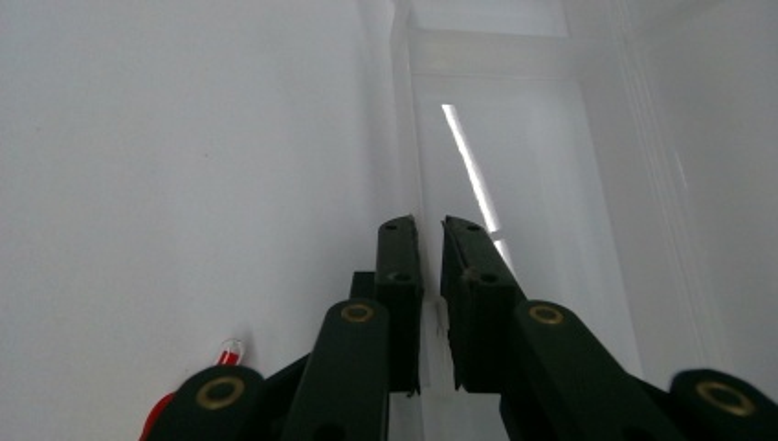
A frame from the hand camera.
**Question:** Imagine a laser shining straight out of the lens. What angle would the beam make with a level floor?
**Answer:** 72 degrees

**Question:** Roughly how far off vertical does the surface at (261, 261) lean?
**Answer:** 90 degrees

